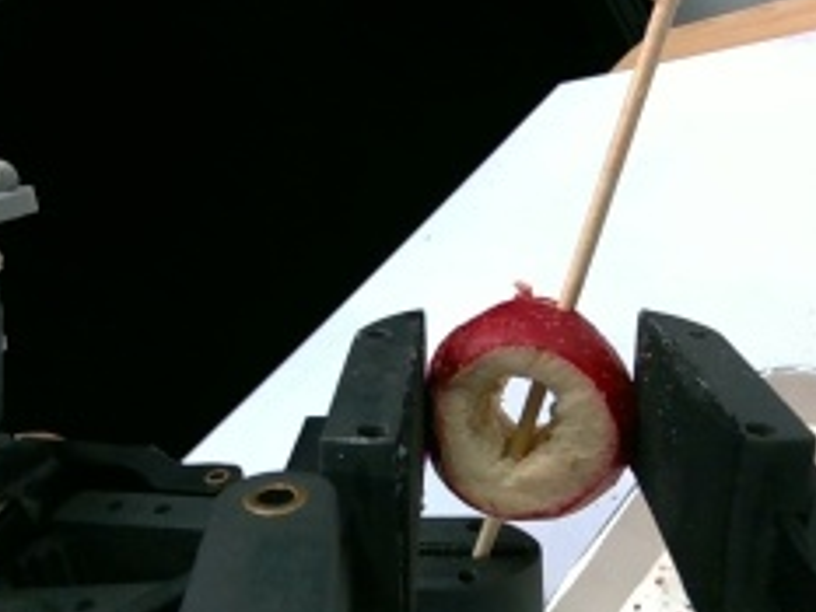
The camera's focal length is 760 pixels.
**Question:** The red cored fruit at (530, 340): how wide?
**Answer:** ~2.3 cm

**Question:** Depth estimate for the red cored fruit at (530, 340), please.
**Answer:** ~8.7 cm

